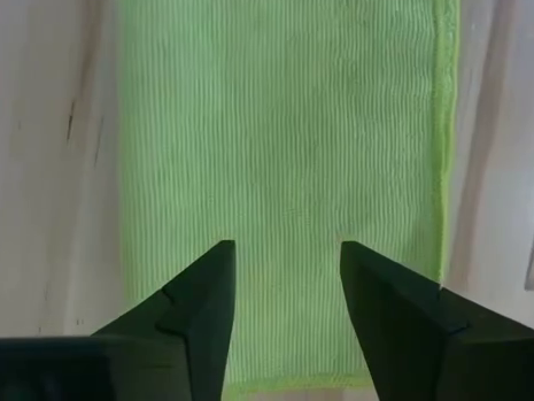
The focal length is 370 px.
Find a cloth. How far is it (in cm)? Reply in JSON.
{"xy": [287, 125], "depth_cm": 17.1}
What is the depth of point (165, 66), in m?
0.162
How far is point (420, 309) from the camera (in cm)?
6.6
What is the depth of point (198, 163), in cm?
16.7
